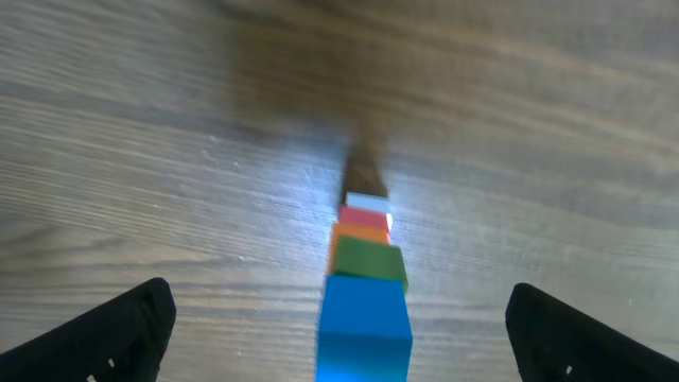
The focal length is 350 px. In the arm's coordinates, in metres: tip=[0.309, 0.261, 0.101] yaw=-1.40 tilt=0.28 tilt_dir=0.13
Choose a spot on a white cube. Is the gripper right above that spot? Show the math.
White cube: pixel (368, 201)
Going straight down, the gripper lands at: (348, 225)
Gap right in the picture ~ 0.010 m
Gap up in the picture ~ -0.011 m (measured in the arm's xy plane; from this camera angle, the point appears above the landing spot)
Picture right, in the arm's axes = (cos(yaw), sin(yaw)) = (cos(-1.40), sin(-1.40)) = (0.170, -0.985)
Picture up, in the arm's axes = (-sin(yaw), cos(yaw)) = (0.985, 0.170)
Move = gap right * picture right + gap up * picture up = 0.010 * (0.170, -0.985) + (-0.011) * (0.985, 0.170) = (-0.009, -0.012) m
Target = tip + move = (0.309, 0.261) + (-0.009, -0.012) = (0.300, 0.249) m
Distance to move = sqrt((-0.009)**2 + (-0.012)**2) = 0.015 m
Lined up (within 0.02 m)? 0.015 < 0.02, so yes
